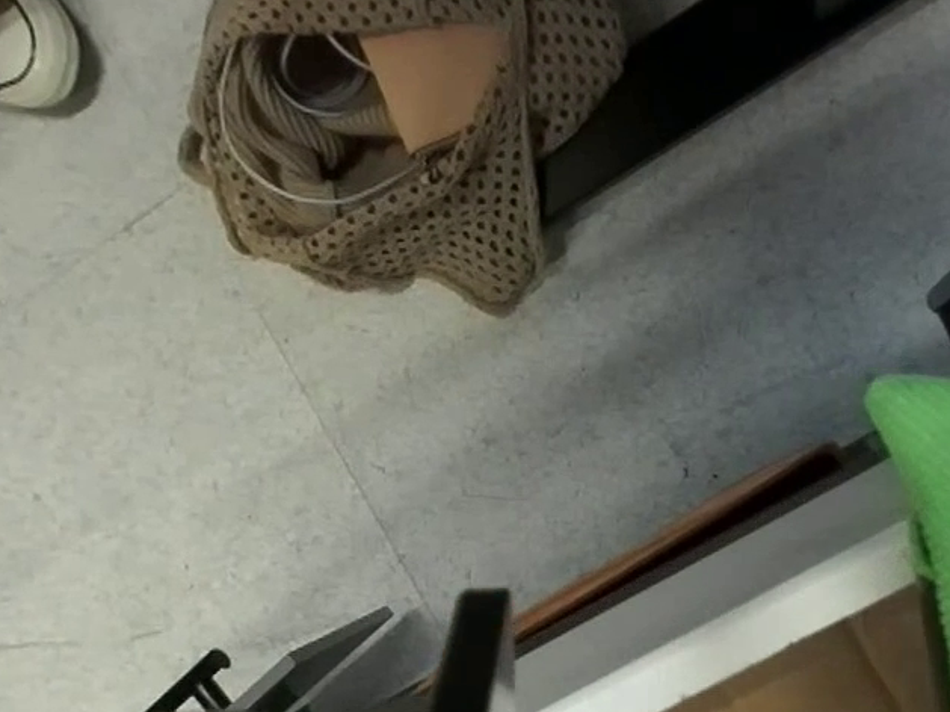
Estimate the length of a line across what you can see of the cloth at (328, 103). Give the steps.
Physical size ≈ 26.2 cm
Endpoints: (193, 83), (563, 140)
Size in pixels = √((563 − 193)² + (140 − 83)²) = 374 px
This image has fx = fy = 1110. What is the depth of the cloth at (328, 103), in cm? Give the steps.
Depth = focal length × physical size / size in pixels = 1110 × 26.2 / 374 = 77.8 cm
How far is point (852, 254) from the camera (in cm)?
78.6
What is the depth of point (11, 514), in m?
0.936
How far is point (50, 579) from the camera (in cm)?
93.5
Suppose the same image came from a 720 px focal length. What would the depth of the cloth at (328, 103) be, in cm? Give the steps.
Depth = focal length × physical size / size in pixels = 720 × 26.2 / 374 = 50.4 cm
